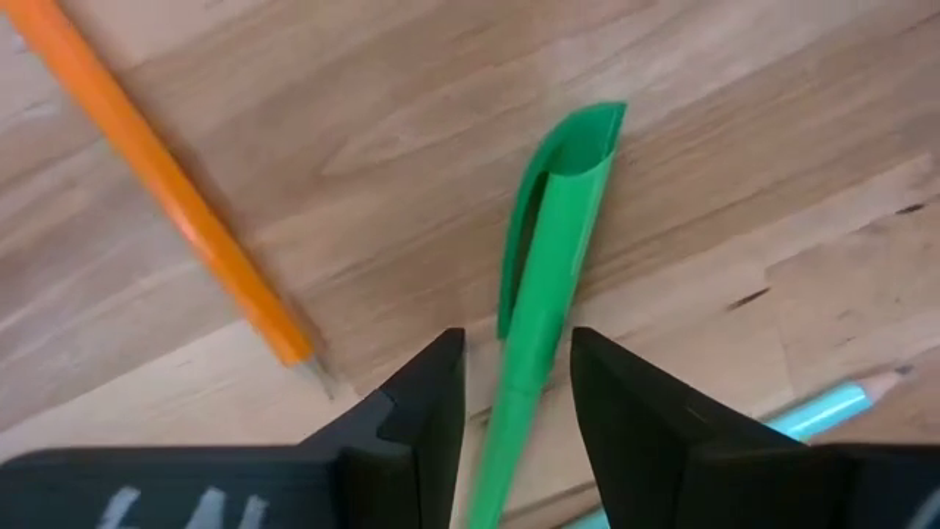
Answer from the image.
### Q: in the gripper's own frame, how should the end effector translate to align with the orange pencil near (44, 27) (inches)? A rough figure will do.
left 3, up 3

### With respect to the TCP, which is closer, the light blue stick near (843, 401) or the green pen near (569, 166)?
green pen

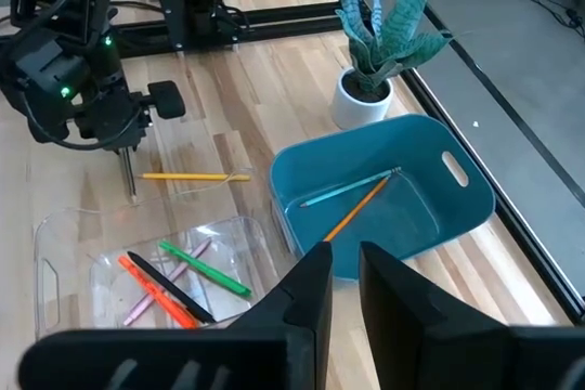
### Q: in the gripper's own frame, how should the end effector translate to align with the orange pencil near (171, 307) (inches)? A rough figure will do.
left 8, down 9

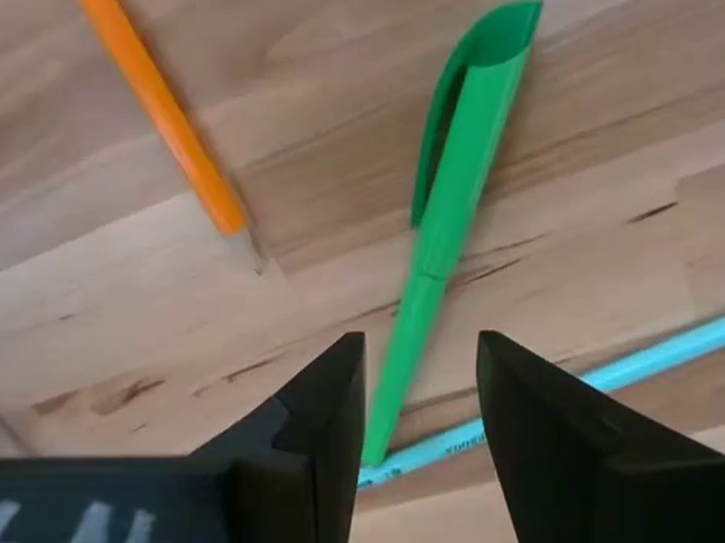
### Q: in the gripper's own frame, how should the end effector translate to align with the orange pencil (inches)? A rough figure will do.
left 3, up 3

